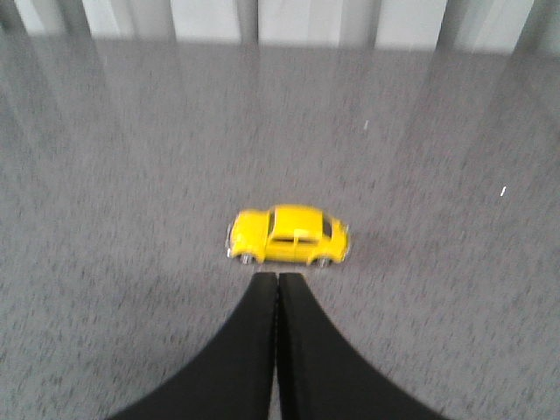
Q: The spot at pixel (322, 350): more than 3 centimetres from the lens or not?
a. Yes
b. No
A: a
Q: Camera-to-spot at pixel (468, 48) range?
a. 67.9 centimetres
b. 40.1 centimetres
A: a
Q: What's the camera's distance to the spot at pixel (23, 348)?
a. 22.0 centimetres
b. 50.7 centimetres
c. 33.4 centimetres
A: c
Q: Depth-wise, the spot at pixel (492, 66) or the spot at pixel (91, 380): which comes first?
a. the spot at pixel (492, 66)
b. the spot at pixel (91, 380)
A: b
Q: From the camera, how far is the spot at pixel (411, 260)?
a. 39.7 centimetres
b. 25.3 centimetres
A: a
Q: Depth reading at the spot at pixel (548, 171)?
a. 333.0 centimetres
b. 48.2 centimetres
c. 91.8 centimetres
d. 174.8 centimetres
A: b
